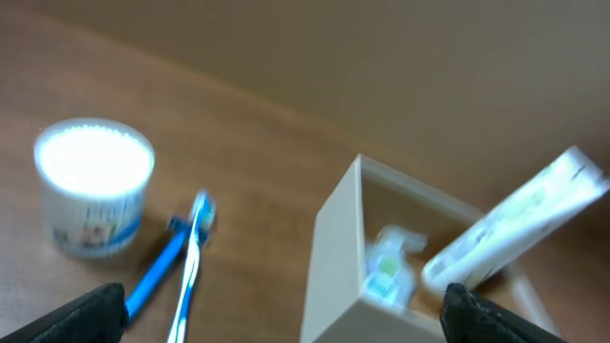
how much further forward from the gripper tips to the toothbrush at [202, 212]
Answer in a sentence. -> I'd say 21.7 cm.
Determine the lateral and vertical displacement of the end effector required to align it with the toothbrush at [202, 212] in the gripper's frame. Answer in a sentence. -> Shift 8.5 cm left and 10.2 cm down.
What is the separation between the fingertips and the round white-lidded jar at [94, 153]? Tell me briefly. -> Roughly 22.4 cm.
